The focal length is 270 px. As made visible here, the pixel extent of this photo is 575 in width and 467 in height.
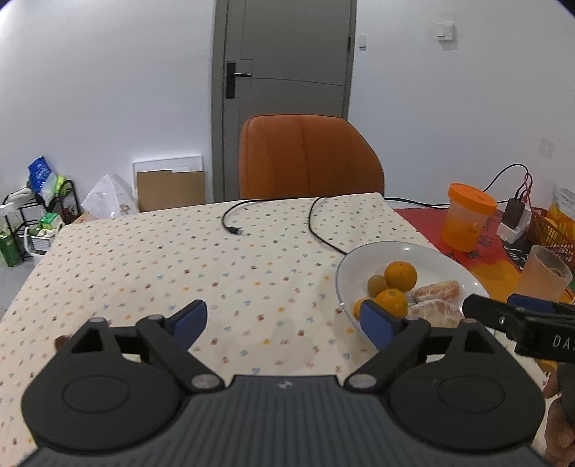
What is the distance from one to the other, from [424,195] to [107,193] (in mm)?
1699

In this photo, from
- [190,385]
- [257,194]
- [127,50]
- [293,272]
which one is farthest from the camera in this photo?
[127,50]

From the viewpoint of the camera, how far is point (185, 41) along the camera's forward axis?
1.162 metres

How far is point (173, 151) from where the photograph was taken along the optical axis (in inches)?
59.03

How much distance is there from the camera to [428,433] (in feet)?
0.124

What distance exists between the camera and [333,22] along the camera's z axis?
127.8 centimetres

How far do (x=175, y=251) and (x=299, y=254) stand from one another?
0.183 meters

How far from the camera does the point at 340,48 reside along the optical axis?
54.52 inches

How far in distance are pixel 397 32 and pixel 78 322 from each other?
1610mm

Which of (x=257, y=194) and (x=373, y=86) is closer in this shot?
(x=257, y=194)

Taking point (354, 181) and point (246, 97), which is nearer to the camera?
point (354, 181)

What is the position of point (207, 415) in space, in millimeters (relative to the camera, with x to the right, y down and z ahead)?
(-16, 37, 46)

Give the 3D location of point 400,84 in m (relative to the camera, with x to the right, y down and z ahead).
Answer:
(0.577, -0.785, 1.092)

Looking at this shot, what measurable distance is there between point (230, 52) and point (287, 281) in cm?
151.8

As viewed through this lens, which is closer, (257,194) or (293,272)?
(293,272)

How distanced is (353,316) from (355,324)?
1.3 centimetres

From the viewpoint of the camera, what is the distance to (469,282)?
0.971 ft

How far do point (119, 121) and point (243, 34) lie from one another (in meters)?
0.911

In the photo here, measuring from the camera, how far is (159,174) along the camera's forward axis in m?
1.479

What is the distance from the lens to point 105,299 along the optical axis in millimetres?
277

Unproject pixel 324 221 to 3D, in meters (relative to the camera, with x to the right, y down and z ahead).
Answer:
(0.070, -0.033, 0.478)

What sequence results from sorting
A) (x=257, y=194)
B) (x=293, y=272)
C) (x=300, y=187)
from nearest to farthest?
(x=293, y=272), (x=257, y=194), (x=300, y=187)

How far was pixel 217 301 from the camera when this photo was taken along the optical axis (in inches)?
11.82
